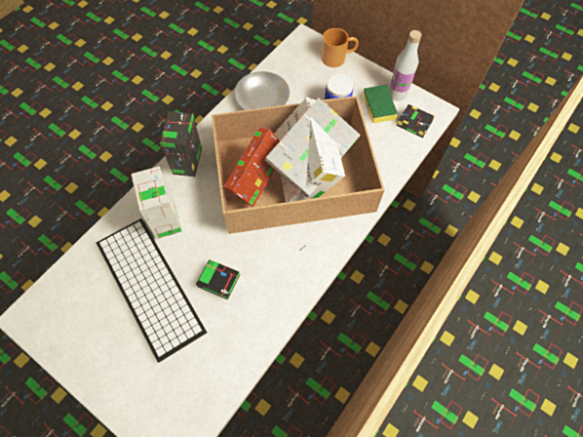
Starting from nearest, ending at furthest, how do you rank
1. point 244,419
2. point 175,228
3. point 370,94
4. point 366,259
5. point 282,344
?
point 282,344
point 175,228
point 370,94
point 244,419
point 366,259

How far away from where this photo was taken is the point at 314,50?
156.5 centimetres

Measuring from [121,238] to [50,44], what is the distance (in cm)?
173.9

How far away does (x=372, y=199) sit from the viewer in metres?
1.236

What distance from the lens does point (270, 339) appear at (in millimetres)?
1155

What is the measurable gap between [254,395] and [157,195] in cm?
93.4

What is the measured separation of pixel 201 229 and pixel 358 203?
1.362 feet

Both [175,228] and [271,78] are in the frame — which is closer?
[175,228]

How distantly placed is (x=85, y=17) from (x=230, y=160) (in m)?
1.753

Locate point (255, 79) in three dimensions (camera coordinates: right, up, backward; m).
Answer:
(-0.108, 0.424, -1.486)

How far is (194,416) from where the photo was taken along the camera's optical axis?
1079 millimetres

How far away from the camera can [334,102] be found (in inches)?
52.52

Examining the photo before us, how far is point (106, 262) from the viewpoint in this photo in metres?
1.223

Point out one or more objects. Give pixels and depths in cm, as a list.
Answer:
- box (218, 279): 119.1 cm
- mug (335, 53): 147.7 cm

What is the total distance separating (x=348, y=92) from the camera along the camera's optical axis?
53.44 inches

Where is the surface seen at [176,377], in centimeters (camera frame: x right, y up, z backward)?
(-26.2, -36.6, -111.5)

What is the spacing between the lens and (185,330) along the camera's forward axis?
1146 millimetres

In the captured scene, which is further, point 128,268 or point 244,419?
point 244,419
